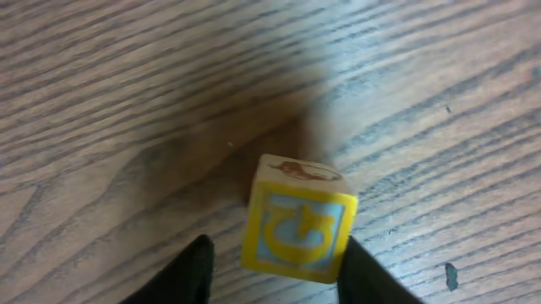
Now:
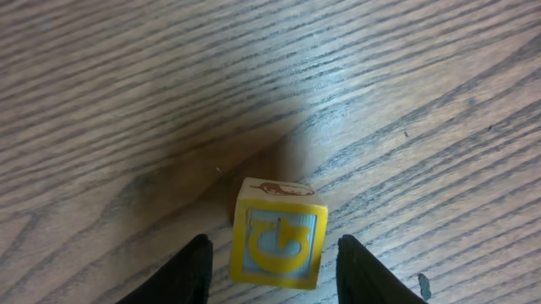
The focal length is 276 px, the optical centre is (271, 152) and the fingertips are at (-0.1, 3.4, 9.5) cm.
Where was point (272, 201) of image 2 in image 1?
[294, 186]
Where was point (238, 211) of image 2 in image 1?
[255, 194]
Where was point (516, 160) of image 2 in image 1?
out of view
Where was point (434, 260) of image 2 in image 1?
[466, 250]
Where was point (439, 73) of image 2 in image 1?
[499, 37]
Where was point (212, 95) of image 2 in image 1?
[225, 60]
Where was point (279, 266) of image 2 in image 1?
[297, 256]
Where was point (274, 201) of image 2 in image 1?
[296, 186]
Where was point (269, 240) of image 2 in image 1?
[287, 228]
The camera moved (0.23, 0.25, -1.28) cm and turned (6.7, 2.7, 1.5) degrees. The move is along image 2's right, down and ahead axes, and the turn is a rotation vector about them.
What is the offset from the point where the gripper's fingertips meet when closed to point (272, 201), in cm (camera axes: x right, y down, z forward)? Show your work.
Same point in image 1: (294, 186)
Lens distortion: small
Corrected for the turn = (294, 186) rotated by (-6.7, -2.7, -1.5) degrees = (283, 219)
Parallax in y = 219 − 201 = 18 px
Pixels from centre = 219 − 152 = 67 px
Depth = (focal length × move down − pixels from centre × move ahead) ÷ parallax = (276 × 0.25 − 67 × (-1.28)) ÷ 18 = (69 − (-85.76)) ÷ 18 = 154.76 ÷ 18 = 8.6 cm
Right of the camera = (x − centre x) × depth ÷ focal length = (272 − 271) × 8.6 ÷ 276 = 0.0 cm
Down from the camera = (y − centre y) × depth ÷ focal length = (201 − 152) × 8.6 ÷ 276 = 1.5 cm
Offset = (right, down, depth) − fingertips = (0.0, 1.5, 8.6) − (-0.1, 3.4, 9.5) = (0.1, -1.9, -0.9) cm
Between the fingers? no
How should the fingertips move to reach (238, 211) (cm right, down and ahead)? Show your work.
Same point in image 1: (255, 194)
Lens distortion: small
Corrected for the turn = (255, 194) rotated by (-6.7, -2.7, -1.5) degrees = (243, 229)
Parallax in y = 229 − 211 = 18 px
Pixels from centre = 229 − 152 = 77 px
Depth = (focal length × move down − pixels from centre × move ahead) ÷ parallax = (276 × 0.25 − 77 × (-1.28)) ÷ 18 = (69 − (-98.56)) ÷ 18 = 167.56 ÷ 18 = 9.3 cm
Right of the camera = (x − centre x) × depth ÷ focal length = (238 − 271) × 9.3 ÷ 276 = -1.1 cm
Down from the camera = (y − centre y) × depth ÷ focal length = (211 − 152) × 9.3 ÷ 276 = 2.0 cm
Offset = (right, down, depth) − fingertips = (-1.1, 2.0, 9.3) − (-0.1, 3.4, 9.5) = (-1.0, -1.4, -0.2) cm
Between the fingers? maybe
